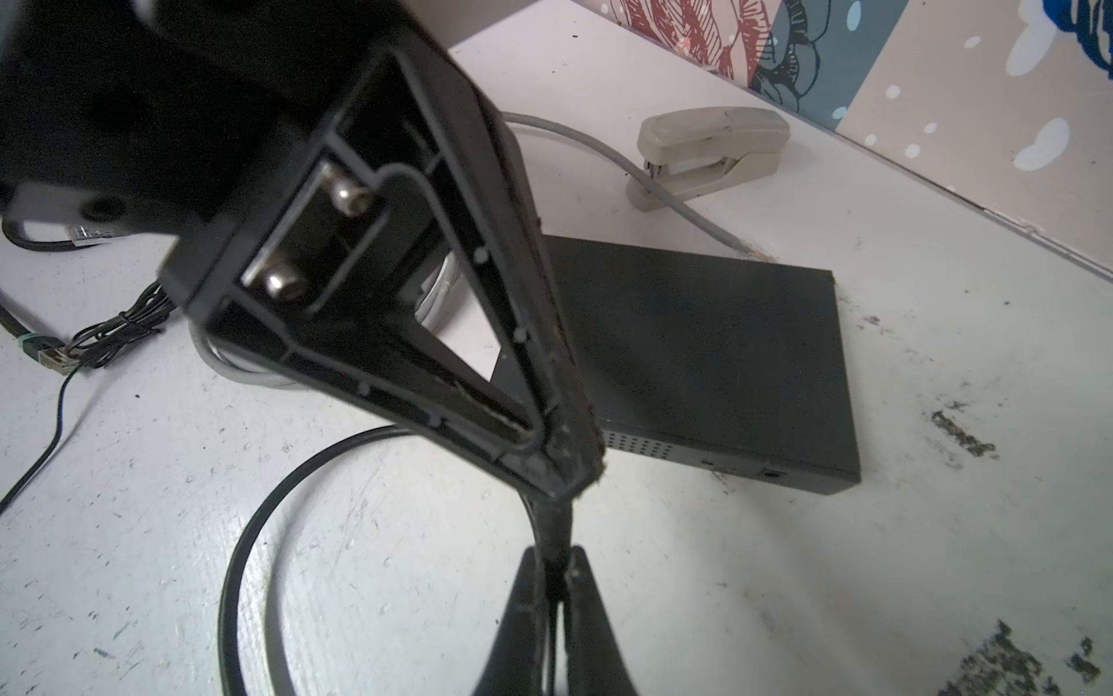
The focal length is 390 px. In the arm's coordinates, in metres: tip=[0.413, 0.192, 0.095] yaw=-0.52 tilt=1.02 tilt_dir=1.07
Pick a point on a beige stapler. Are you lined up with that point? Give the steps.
Beige stapler: at (736, 136)
Where the gripper would land, going straight down: (558, 579)
Error right in the picture ≈ 0.115 m
Error up in the picture ≈ 0.222 m
Picture right, in the arm's axes = (cos(yaw), sin(yaw)) = (cos(-0.52), sin(-0.52)) = (0.868, -0.497)
Picture up, in the arm's axes = (-sin(yaw), cos(yaw)) = (0.497, 0.868)
Move = error right × picture right + error up × picture up = 0.115 × (0.868, -0.497) + 0.222 × (0.497, 0.868) = (0.210, 0.136) m
Goal = tip + move = (0.413, 0.192) + (0.210, 0.136) = (0.623, 0.328) m
Distance to move = √(0.210² + 0.136²) = 0.250 m
Lined up (within 0.02 m)? 0.250 ≥ 0.02, so no
